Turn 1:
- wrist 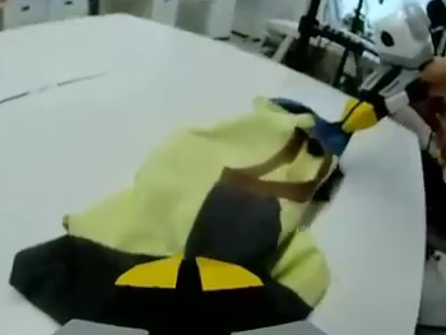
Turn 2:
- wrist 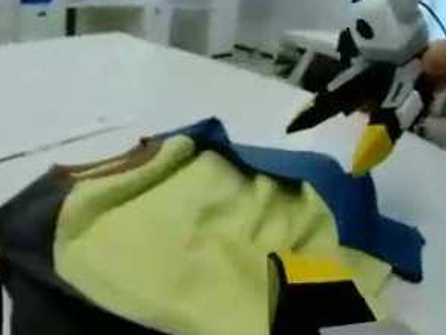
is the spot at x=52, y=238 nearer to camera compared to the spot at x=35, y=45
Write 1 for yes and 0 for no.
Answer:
1
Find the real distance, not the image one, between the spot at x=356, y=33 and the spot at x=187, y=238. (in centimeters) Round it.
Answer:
Going straight from the spot at x=356, y=33 to the spot at x=187, y=238 covers 26 cm.
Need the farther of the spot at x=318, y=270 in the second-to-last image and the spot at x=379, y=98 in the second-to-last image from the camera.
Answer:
Of the spot at x=318, y=270 in the second-to-last image and the spot at x=379, y=98 in the second-to-last image, the more distant from the viewpoint is the spot at x=379, y=98 in the second-to-last image.
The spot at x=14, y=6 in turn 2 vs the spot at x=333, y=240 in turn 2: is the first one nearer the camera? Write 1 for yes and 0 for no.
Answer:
0
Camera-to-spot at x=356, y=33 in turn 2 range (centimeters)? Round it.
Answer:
The camera is separated from the spot at x=356, y=33 in turn 2 by 30 cm.
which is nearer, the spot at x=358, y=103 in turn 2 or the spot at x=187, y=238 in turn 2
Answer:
Between the spot at x=358, y=103 in turn 2 and the spot at x=187, y=238 in turn 2, the one more in the foreground is the spot at x=187, y=238 in turn 2.
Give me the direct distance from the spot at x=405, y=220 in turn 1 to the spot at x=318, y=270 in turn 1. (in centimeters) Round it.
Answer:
As the crow flies, the spot at x=405, y=220 in turn 1 to the spot at x=318, y=270 in turn 1 is 19 cm.
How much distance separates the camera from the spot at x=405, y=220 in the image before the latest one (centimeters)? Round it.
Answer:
The distance from the camera to the spot at x=405, y=220 in the image before the latest one is 29 cm.
